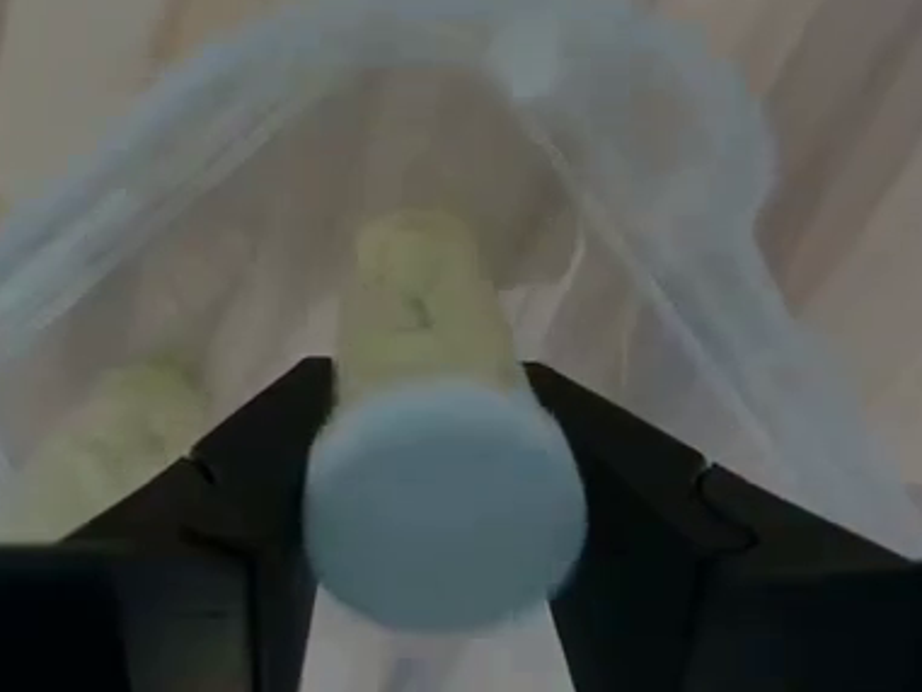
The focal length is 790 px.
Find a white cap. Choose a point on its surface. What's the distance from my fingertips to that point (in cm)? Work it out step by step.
Where the fingertips would meet: at (436, 407), depth ≈ 11.0 cm
White cap: at (441, 482), depth ≈ 7.1 cm
Forward = object depth - fingertip depth = 7.1 - 11.0 = -3.9 cm
Right of the fingertips ≈ -0.3 cm
Down from the fingertips ≈ 0.0 cm
Straight-line distance = √(forward² + right² + down²) = √((-3.9)² + (-0.3)² + 0.0²) = 3.9 cm
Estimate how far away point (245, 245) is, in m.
0.13
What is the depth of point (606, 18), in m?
0.12
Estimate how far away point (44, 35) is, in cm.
12.0
